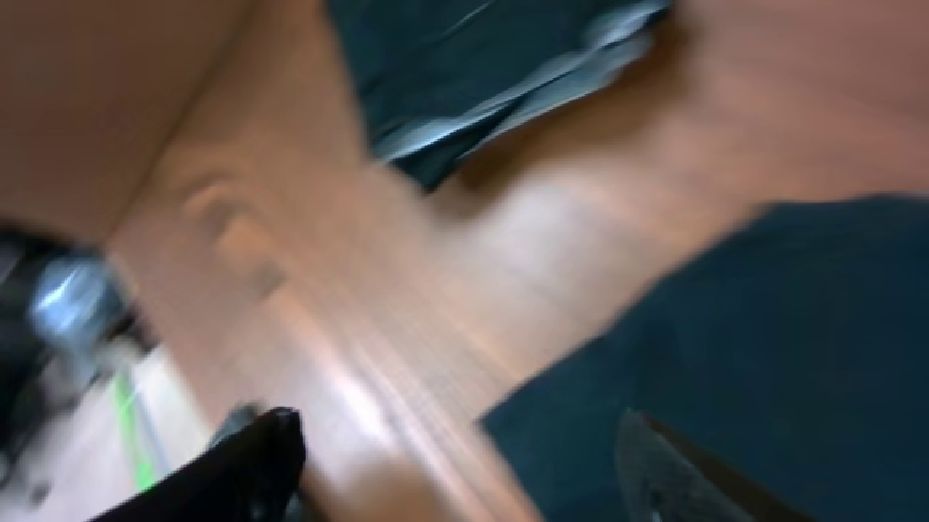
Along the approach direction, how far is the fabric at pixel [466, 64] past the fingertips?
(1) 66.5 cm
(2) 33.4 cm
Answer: (2)
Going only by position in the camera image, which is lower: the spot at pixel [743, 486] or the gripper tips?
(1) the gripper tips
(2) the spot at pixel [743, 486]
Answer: (2)
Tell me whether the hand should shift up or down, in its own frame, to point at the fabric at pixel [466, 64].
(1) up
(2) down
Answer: (1)
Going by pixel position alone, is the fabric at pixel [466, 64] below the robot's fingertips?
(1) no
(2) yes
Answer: (1)
